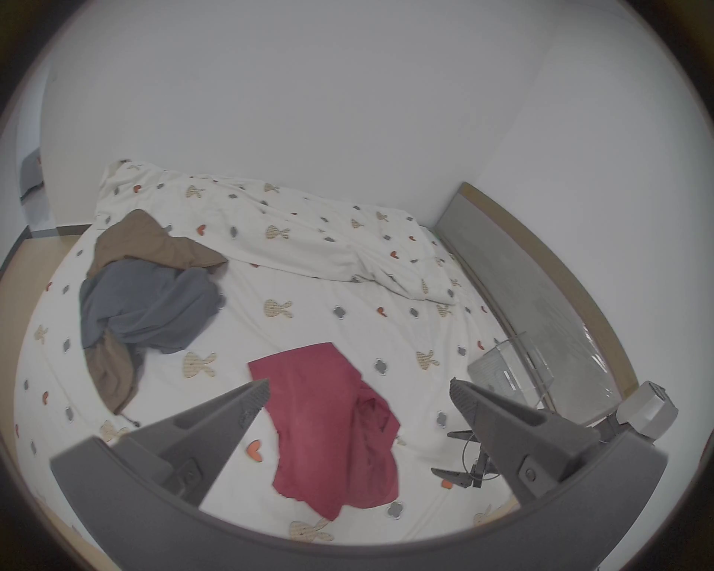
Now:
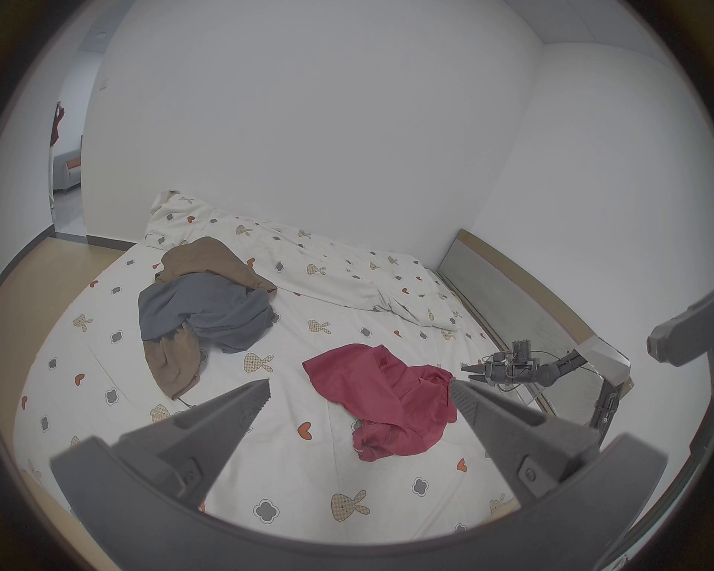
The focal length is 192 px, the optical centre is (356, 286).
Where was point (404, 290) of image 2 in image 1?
[393, 254]
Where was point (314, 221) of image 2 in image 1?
[284, 172]
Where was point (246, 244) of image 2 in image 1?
[196, 208]
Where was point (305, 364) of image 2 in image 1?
[250, 366]
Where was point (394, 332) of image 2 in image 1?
[377, 310]
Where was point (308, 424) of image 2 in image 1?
[258, 442]
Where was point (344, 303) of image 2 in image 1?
[314, 274]
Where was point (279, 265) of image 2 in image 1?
[233, 231]
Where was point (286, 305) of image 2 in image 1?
[239, 282]
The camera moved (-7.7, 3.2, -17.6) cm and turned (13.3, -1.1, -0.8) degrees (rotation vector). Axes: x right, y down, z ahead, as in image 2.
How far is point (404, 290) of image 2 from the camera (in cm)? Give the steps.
Match in image 1: (393, 254)
Lens distortion: small
With the camera's turn undone = (393, 254) rotated by (-13.3, 1.1, 0.8) degrees = (397, 299)
Disparity in y = 299 - 290 = 9 px, too small to triangulate
Depth: about 99.1 cm
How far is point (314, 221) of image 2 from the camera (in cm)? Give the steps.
Match in image 1: (284, 172)
Lens distortion: too large to triangulate
Depth: about 114.0 cm
